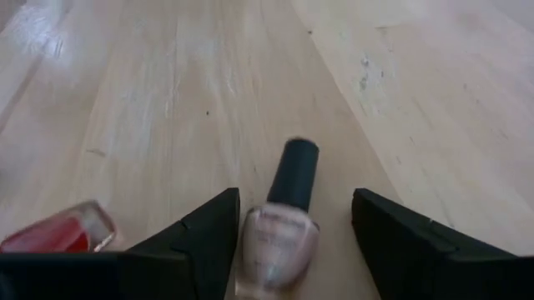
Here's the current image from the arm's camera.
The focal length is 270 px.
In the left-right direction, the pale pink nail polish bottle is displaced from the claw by 0.3 centimeters left.
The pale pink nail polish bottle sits 7.8 centimeters from the camera.
